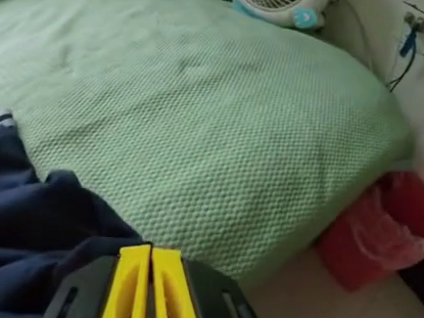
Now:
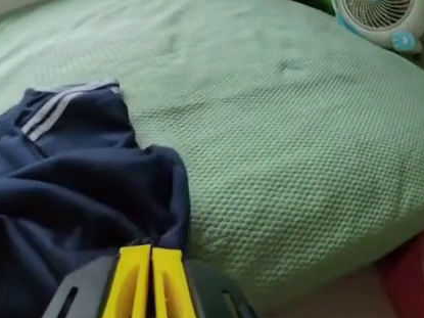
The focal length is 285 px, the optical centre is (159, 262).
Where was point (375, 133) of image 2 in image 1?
[288, 120]
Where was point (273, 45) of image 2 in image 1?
[171, 43]
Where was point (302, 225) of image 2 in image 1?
[228, 234]
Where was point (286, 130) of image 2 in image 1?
[195, 134]
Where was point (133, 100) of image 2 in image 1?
[28, 129]
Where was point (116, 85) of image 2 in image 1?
[9, 116]
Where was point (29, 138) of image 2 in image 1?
out of view
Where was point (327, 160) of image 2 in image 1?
[243, 159]
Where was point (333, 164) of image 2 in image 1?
[249, 162]
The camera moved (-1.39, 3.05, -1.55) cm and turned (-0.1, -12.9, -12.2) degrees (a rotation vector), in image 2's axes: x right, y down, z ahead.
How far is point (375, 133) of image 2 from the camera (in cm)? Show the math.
Match in image 1: (288, 120)
Lens distortion: too large to triangulate
Depth ≈ 28.4 cm
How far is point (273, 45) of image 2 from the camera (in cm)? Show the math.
Match in image 1: (171, 43)
Lens distortion: too large to triangulate
Depth ≈ 39.3 cm
